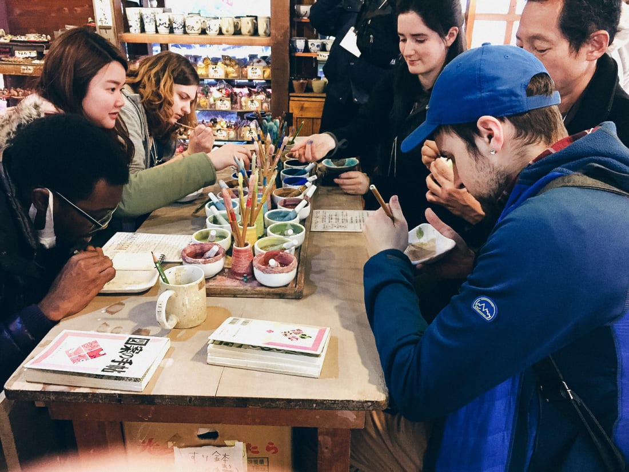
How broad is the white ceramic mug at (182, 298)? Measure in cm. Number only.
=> 7.1
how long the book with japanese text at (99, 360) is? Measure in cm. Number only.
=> 19.4
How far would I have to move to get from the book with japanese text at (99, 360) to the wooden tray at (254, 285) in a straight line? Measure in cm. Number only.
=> 29.8
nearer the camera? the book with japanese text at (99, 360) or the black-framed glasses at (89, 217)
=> book with japanese text
